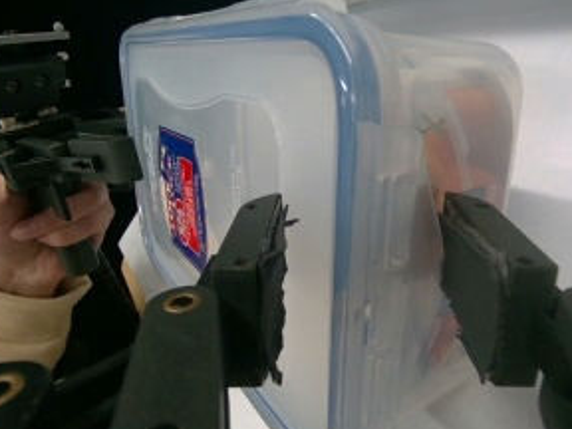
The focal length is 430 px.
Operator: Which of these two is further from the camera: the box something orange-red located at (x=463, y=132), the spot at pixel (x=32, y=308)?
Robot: Comparing the spot at pixel (x=32, y=308) and the box something orange-red located at (x=463, y=132), the more distant object is the spot at pixel (x=32, y=308).
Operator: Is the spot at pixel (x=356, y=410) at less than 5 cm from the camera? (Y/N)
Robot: N
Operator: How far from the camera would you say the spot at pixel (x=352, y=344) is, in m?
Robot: The spot at pixel (x=352, y=344) appears at a camera distance of 0.087 m.
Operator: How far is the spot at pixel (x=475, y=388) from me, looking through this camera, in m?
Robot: In camera coordinates, the spot at pixel (x=475, y=388) has a depth of 0.146 m.
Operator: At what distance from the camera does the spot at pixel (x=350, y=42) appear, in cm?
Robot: Relative to the camera, the spot at pixel (x=350, y=42) sits at a depth of 7.7 cm.
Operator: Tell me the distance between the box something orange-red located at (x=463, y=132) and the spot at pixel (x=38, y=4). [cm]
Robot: Measured point to point, the box something orange-red located at (x=463, y=132) and the spot at pixel (x=38, y=4) are 116.6 cm apart.
